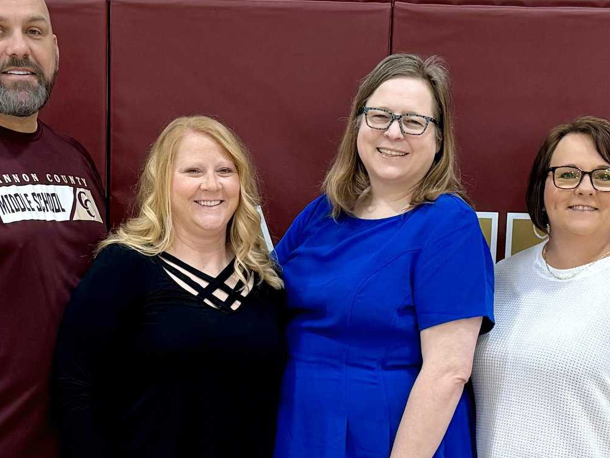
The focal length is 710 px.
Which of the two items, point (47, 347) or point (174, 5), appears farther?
point (174, 5)

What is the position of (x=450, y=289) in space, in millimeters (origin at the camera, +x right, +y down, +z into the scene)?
(296, 122, 1452)

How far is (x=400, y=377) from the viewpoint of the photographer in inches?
59.3

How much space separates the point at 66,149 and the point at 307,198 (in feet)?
2.24

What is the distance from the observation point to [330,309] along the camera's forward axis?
1522mm

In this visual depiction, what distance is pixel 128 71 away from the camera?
1.98m

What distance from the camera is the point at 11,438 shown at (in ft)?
4.97

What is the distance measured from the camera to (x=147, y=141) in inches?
78.7

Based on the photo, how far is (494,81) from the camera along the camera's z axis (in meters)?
2.01

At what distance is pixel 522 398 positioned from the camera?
1548 mm

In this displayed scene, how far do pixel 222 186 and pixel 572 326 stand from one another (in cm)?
81

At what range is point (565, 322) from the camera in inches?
61.1

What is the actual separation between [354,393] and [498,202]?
828 mm

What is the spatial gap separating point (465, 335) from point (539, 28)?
1.00m

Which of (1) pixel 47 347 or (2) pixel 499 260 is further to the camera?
(2) pixel 499 260

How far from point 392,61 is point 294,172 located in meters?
0.51

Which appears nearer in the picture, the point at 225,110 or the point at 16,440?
the point at 16,440

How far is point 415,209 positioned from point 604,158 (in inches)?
17.5

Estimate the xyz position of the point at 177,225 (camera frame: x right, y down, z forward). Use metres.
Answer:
(-0.28, -0.01, 1.56)

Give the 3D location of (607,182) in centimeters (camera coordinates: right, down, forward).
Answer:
(68, -10, 161)

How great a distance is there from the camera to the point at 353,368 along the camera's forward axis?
4.97ft
